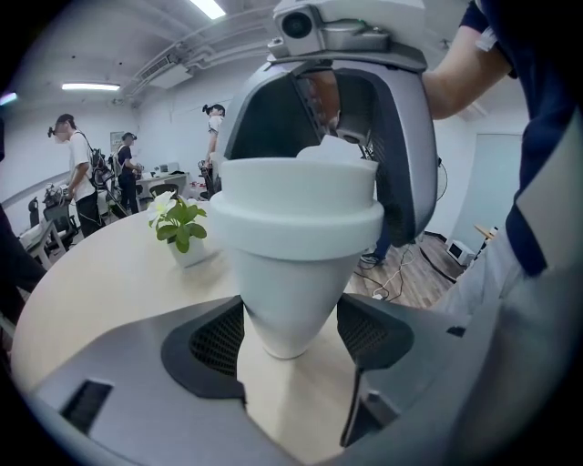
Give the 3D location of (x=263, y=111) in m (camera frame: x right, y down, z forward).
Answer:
(-0.018, -0.082, 0.076)

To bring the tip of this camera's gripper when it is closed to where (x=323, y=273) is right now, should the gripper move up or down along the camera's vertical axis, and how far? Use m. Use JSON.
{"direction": "up", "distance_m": 0.038}

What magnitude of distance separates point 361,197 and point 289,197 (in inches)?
0.89

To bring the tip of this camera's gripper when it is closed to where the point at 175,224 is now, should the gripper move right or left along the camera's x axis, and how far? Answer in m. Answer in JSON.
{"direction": "left", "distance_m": 0.205}

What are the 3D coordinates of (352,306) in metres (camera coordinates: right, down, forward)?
(0.035, 0.043, 0.067)

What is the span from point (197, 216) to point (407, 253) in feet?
8.019

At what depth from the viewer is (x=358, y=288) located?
44.43 inches

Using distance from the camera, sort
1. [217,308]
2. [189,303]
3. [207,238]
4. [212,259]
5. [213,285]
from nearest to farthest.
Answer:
1. [217,308]
2. [189,303]
3. [213,285]
4. [212,259]
5. [207,238]

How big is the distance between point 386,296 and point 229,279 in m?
1.375

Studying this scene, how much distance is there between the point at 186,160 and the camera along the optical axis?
2397 millimetres

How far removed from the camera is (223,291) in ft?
0.701

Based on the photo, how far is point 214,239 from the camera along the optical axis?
34.8 cm

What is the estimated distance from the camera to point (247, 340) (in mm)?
147

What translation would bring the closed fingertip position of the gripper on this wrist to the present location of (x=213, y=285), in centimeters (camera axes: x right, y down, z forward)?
(-14.8, 4.7, 11.2)

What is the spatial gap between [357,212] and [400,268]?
191.3 centimetres

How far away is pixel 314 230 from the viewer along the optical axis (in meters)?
0.036

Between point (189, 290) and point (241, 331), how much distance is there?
197 millimetres

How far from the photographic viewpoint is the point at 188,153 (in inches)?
91.53

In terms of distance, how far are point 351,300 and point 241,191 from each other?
0.258 ft

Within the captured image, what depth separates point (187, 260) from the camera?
24.0 centimetres

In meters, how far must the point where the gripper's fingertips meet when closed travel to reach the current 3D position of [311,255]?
0.085

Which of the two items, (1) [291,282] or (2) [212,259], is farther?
(2) [212,259]

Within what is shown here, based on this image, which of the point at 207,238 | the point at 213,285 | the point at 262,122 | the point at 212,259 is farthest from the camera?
the point at 207,238

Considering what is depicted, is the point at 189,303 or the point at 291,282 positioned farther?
the point at 189,303

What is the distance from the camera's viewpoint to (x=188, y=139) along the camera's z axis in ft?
7.153

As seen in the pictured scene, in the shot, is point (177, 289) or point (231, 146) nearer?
point (231, 146)

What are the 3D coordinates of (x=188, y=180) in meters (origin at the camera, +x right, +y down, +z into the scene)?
(-2.336, -1.141, 2.610)
